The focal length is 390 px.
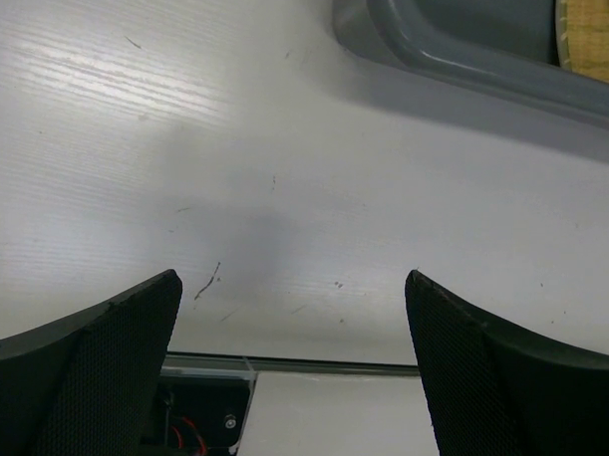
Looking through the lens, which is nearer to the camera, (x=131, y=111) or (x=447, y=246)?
(x=131, y=111)

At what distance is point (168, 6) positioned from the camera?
0.925 feet

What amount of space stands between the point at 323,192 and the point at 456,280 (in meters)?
0.186

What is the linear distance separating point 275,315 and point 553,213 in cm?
33.5

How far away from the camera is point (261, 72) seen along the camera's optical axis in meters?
0.312

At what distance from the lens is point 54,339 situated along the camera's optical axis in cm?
8.2

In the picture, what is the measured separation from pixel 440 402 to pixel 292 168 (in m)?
0.256

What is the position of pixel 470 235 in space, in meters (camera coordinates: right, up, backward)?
(0.177, -0.008, -0.414)

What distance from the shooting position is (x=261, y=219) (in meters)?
0.342

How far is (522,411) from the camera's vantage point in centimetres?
6.7

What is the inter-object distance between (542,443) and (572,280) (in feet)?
1.671

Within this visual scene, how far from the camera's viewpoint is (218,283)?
34.5cm

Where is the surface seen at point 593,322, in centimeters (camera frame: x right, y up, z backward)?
(38.4, -12.5, -51.2)

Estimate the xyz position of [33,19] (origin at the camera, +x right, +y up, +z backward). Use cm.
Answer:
(-18.1, 14.0, -26.1)

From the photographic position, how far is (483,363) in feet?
0.268

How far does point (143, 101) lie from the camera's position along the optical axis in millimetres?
292

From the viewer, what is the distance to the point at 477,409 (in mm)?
85

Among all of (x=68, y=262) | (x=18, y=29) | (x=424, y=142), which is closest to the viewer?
(x=18, y=29)

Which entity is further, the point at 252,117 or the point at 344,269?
the point at 344,269

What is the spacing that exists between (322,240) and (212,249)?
0.100m

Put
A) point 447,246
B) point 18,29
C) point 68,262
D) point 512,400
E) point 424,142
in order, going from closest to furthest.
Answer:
1. point 512,400
2. point 18,29
3. point 68,262
4. point 424,142
5. point 447,246

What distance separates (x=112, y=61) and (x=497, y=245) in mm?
407

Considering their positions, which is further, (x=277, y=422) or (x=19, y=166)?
(x=277, y=422)
